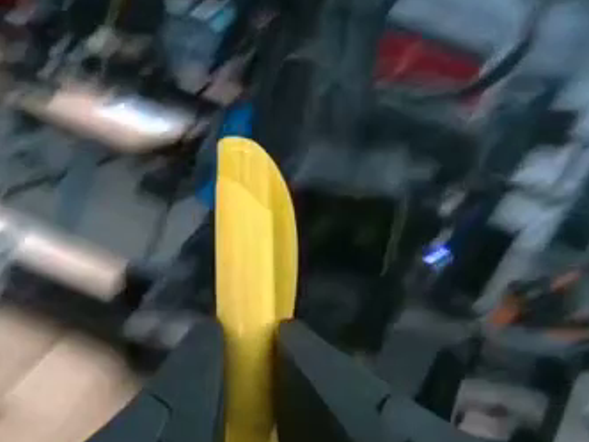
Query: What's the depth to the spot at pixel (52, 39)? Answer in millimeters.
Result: 2300mm
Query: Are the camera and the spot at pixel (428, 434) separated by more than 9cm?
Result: No
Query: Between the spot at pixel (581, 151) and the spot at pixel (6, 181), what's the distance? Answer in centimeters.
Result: 318.4cm
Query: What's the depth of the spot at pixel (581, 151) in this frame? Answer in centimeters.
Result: 358.4cm
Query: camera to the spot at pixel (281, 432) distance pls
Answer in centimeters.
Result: 9.4cm
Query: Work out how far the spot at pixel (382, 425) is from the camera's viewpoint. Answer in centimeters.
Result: 6.7cm
